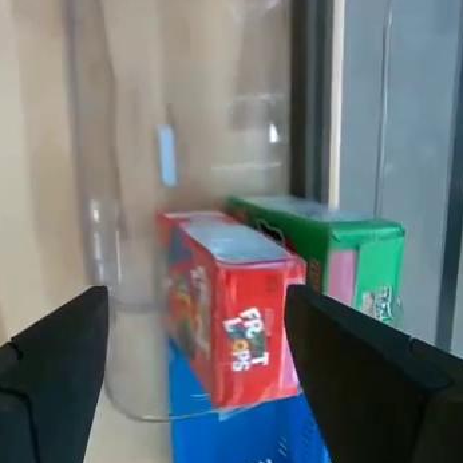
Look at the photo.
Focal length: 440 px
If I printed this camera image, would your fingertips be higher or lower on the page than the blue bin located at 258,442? higher
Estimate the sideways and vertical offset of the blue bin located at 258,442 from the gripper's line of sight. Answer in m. right by 0.066 m, down by 0.233 m
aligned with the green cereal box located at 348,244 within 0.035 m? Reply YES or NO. NO
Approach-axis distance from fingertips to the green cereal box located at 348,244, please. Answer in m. 0.088 m
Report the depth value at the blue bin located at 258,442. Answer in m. 0.363 m
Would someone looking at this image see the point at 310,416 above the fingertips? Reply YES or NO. NO
